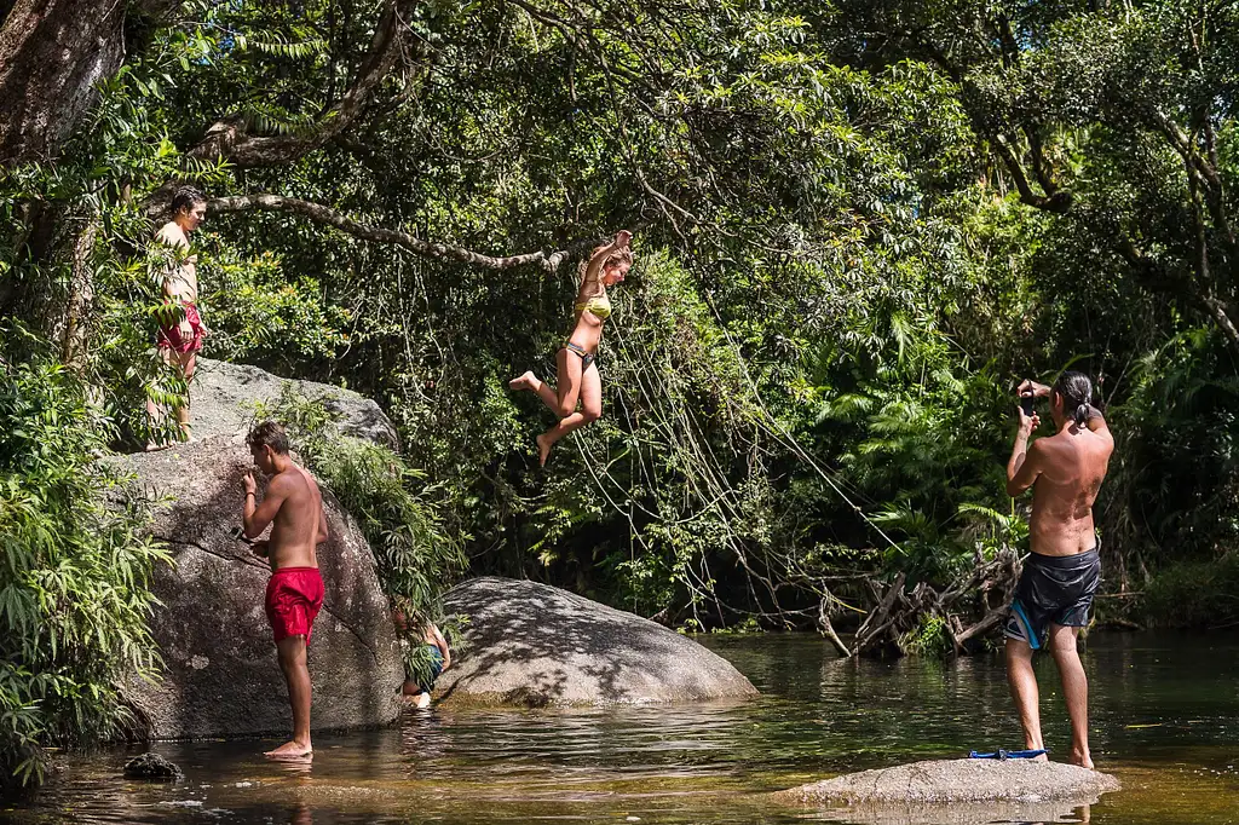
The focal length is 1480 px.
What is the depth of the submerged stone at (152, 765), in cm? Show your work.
Endpoints: (123, 768), (180, 768)
Physical size ~ 32.5 cm
Apparent size = 180 - 123 = 57 px
Distance from the camera = focal length * physical size / apparent size = 1480 * 32.5 / 57 = 843.9 cm
